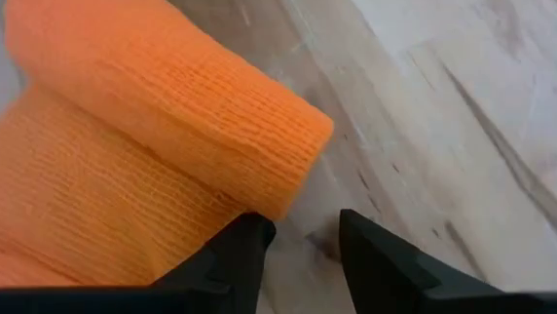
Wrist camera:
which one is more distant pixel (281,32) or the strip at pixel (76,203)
The farther one is pixel (281,32).
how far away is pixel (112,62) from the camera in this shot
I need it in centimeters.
About 9.0 cm.
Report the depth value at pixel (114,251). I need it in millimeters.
Pixel (114,251) sits about 99 mm away.
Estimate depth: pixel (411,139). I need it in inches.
I'd estimate 4.9 in.
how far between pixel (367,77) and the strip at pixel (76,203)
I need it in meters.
It's about 0.117 m.
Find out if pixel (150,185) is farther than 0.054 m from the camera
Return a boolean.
true
